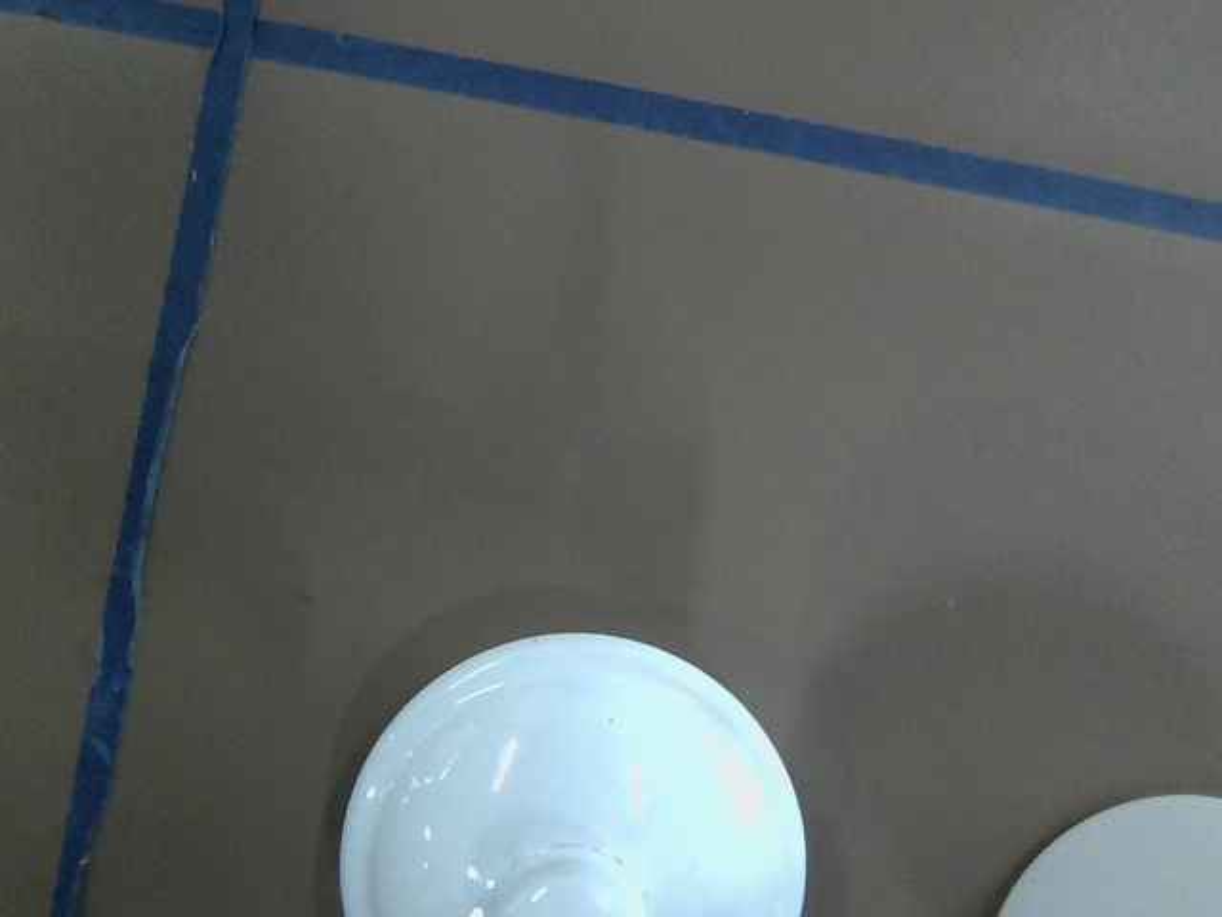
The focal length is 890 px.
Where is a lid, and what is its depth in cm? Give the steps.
Pixel: (573, 784)
Endpoints: (359, 775), (785, 775)
Span in the image = 785 - 359 = 426 px
Physical span ≈ 9.8 cm
Distance from the camera = focal length × physical span / span in the image = 890 × 9.8 / 426 = 20.5 cm
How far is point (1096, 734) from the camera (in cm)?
22.1
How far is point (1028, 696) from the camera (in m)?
0.220
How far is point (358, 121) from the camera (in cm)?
21.6
